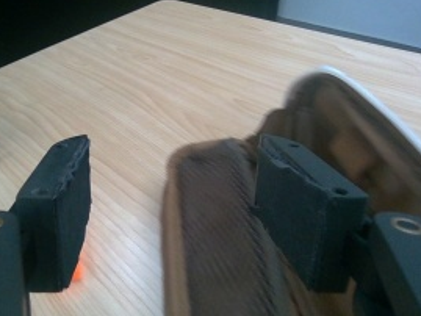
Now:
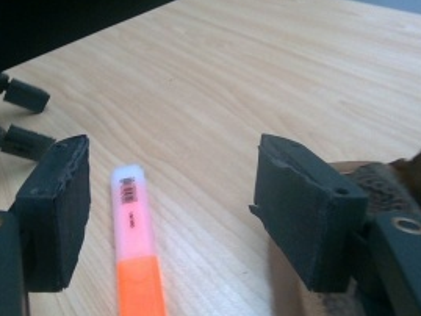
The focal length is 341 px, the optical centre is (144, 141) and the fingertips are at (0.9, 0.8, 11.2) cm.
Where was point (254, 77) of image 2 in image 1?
[169, 83]
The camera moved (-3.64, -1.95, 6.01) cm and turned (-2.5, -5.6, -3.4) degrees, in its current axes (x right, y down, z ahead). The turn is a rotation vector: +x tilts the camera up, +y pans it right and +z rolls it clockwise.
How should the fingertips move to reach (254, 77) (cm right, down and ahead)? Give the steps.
Same point in image 1: (169, 83)
Lens distortion: small
With the camera's turn undone = (169, 83) rotated by (2.5, 5.6, 3.4) degrees = (207, 69)
Parallax in x = 207 - 254 = -47 px
Pixels from centre = 207 - 144 = 63 px
Depth = (focal length * move right - pixels from centre * move ahead) / parallax = (341 * (-3.64) - 63 * 6.01) / (-47) = (-1241.24 - 378.63) / (-47) = -1619.87 / (-47) = 34.5 cm
Right of the camera = (x - centre x) * depth / focal length = (254 - 144) * 34.5 / 341 = 11.1 cm
Down from the camera = (y - centre y) * depth / focal length = (77 - 141) * 34.5 / 341 = -6.5 cm
From the fingertips = (right, down, depth) - fingertips = (11.1, -6.5, 34.5) - (0.9, 0.8, 11.2) = (10.2, -7.3, 23.3) cm
Between the fingers? no
